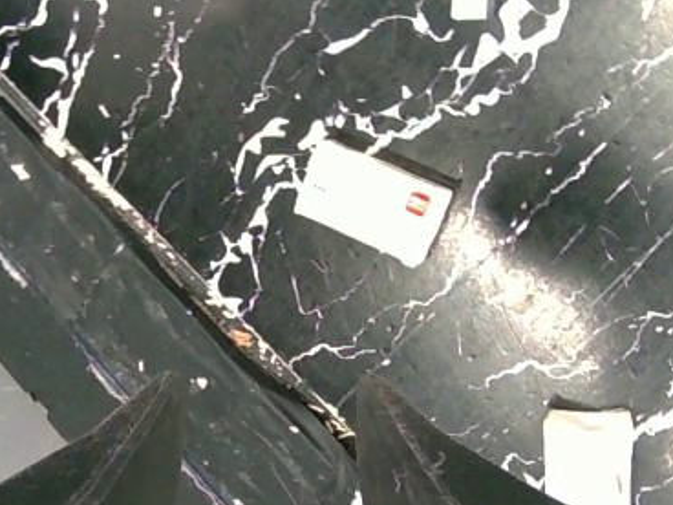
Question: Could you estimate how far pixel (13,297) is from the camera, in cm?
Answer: 38.5 cm

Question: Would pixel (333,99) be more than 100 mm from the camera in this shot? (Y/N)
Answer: Y

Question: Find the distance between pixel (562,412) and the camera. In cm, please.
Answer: 28.1 cm

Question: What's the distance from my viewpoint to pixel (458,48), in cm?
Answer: 27.7 cm

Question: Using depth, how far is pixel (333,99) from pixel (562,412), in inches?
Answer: 6.0 in

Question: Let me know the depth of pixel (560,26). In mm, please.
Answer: 263 mm

